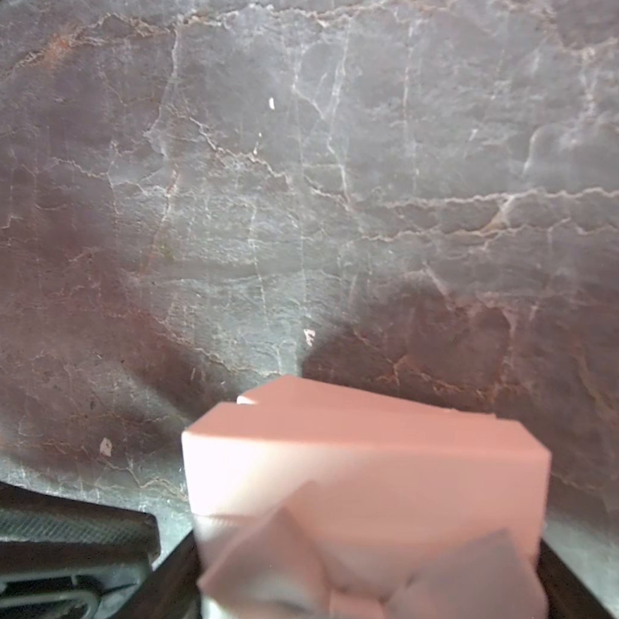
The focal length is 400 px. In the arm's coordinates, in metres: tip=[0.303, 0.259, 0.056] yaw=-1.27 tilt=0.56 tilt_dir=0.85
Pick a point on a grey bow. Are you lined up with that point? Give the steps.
Grey bow: pixel (463, 618)
Spot straight below the gripper: (356, 552)
Error right in the image ≈ 0.026 m
Error up in the image ≈ 0.003 m
Image right, in the arm's axes = (cos(yaw), sin(yaw)) = (cos(-1.27), sin(-1.27)) = (0.296, -0.955)
Image up, in the arm's axes = (-sin(yaw), cos(yaw)) = (0.955, 0.296)
Move = error right × image right + error up × image up = 0.026 × (0.296, -0.955) + 0.003 × (0.955, 0.296) = (0.011, -0.024) m
Goal = tip + move = (0.303, 0.259) + (0.011, -0.024) = (0.314, 0.235) m
Length of the move = √(0.011² + (-0.024)²) = 0.026 m
Lined up (within 0.02 m)? 0.026 ≥ 0.02, so no
